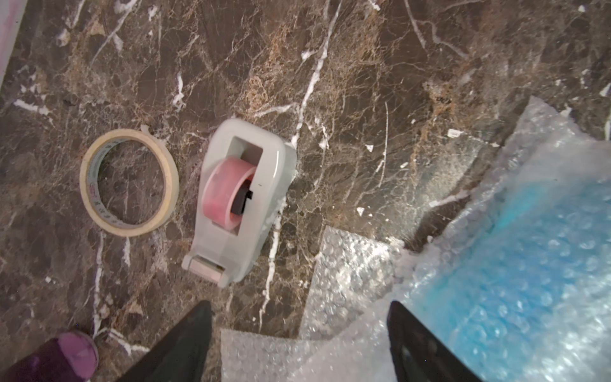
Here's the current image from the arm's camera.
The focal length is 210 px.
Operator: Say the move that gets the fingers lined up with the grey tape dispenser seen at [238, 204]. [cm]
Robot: 4.0 cm left, 1.6 cm up
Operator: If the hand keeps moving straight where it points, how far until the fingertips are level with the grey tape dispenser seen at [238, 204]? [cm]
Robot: about 6.2 cm
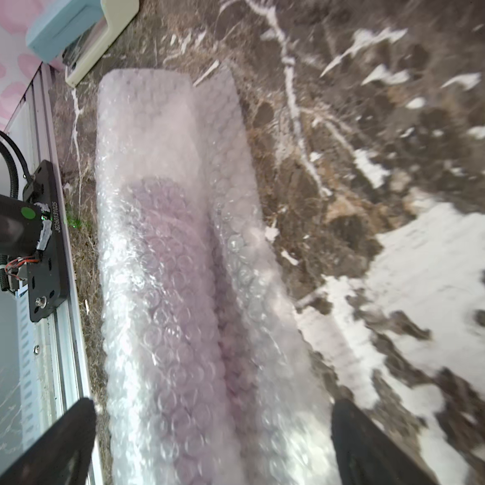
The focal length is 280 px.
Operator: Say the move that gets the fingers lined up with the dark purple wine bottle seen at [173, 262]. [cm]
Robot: 2.2 cm left, 1.3 cm up
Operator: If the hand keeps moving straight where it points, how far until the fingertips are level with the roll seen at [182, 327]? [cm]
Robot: about 5.3 cm
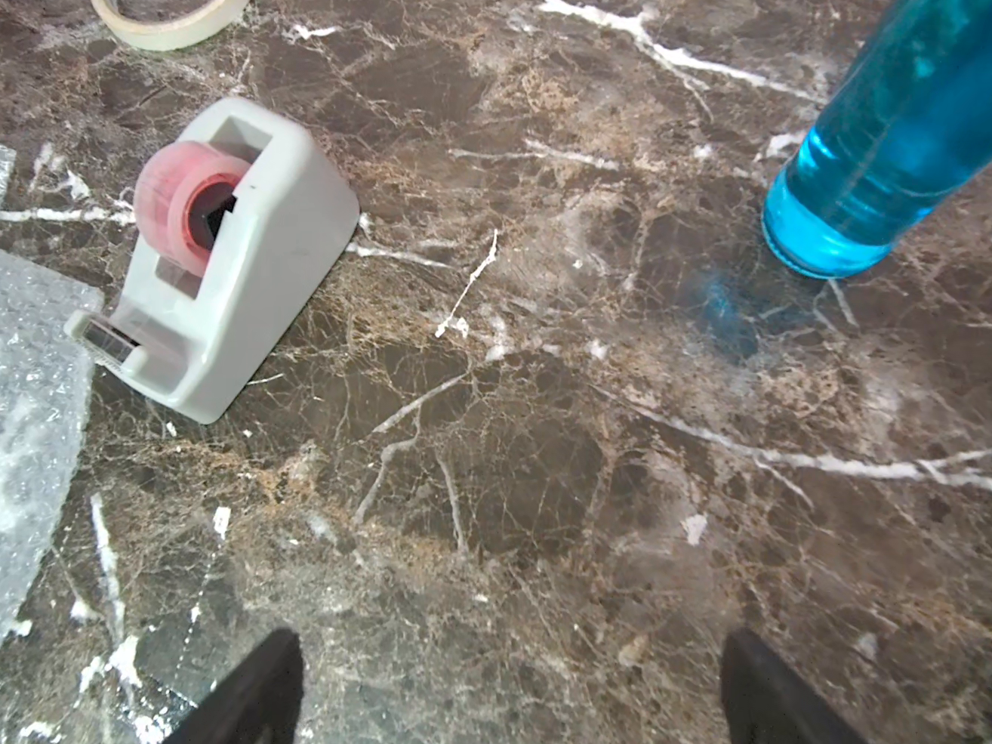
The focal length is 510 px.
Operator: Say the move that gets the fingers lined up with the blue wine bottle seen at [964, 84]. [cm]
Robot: 11.9 cm right, 9.0 cm up
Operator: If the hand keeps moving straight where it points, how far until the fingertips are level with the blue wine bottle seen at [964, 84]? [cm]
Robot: about 8.9 cm
